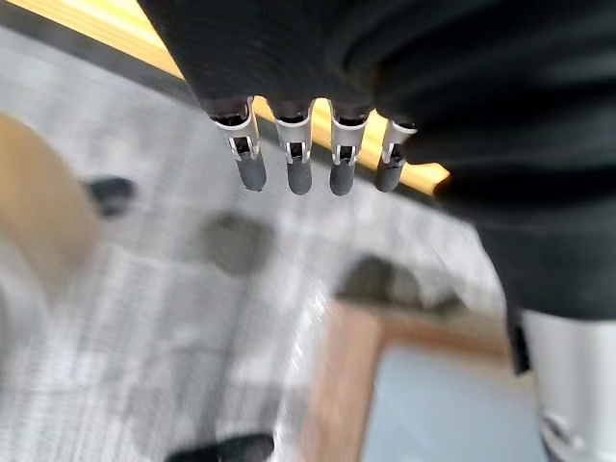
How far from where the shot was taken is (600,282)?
51 millimetres

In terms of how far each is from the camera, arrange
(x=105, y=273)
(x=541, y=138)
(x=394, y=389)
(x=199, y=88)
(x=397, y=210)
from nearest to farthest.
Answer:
1. (x=541, y=138)
2. (x=199, y=88)
3. (x=394, y=389)
4. (x=105, y=273)
5. (x=397, y=210)

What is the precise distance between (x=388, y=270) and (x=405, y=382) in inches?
12.48

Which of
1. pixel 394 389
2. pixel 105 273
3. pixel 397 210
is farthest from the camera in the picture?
pixel 397 210

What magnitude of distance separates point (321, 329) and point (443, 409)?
31.6cm

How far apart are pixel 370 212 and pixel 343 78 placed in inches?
22.27

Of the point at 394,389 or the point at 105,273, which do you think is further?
the point at 105,273

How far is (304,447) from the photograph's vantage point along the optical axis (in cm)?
54.8

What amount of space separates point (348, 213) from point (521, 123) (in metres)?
0.561

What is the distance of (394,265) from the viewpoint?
0.643 m

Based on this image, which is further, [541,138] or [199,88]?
[199,88]

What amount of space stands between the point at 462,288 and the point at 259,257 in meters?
0.507

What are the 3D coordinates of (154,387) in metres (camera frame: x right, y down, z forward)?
(-0.278, 0.252, 0.497)

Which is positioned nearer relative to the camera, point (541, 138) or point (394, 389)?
point (541, 138)

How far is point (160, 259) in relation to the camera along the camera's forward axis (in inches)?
19.61

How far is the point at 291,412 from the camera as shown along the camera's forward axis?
564 mm

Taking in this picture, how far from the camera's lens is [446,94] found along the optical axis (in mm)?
53

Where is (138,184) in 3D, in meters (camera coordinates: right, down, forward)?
(-0.300, -0.092, 0.487)

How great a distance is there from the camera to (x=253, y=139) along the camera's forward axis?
0.132 meters

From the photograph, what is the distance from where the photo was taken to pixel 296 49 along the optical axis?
0.062 m

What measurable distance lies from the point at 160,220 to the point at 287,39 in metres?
0.512

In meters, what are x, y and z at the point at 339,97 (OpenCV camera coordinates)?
(0.006, -0.037, 0.075)

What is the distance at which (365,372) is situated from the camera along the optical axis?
419 mm
